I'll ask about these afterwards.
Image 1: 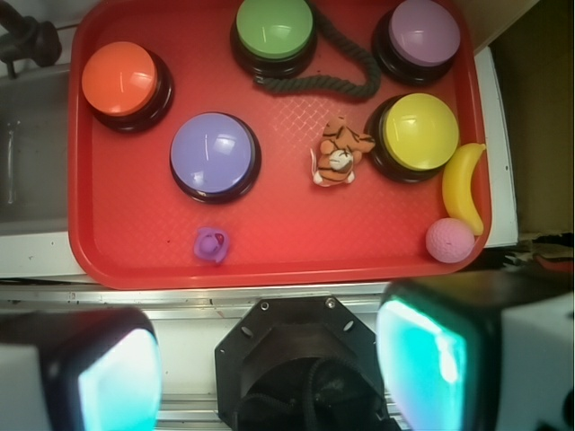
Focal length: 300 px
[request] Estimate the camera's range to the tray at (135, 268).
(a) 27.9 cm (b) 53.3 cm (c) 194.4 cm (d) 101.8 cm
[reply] a
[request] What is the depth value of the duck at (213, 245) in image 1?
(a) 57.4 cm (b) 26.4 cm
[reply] b
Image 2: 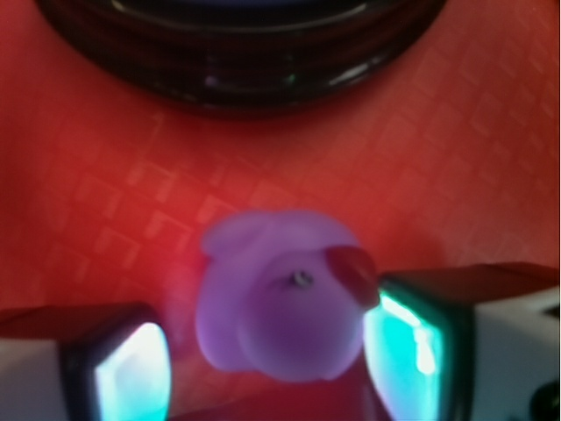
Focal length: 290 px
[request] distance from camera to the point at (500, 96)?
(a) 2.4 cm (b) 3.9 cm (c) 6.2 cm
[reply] c
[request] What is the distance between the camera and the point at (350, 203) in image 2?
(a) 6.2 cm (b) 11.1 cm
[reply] a
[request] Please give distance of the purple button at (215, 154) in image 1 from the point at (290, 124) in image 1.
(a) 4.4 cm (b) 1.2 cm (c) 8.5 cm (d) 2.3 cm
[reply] c
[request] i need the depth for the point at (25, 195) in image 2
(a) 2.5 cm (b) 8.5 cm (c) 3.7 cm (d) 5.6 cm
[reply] d
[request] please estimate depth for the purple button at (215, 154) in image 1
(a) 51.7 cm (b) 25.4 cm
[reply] b
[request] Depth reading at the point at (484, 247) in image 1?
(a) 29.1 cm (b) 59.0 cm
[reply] a
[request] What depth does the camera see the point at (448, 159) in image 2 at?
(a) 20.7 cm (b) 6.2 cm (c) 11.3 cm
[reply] b
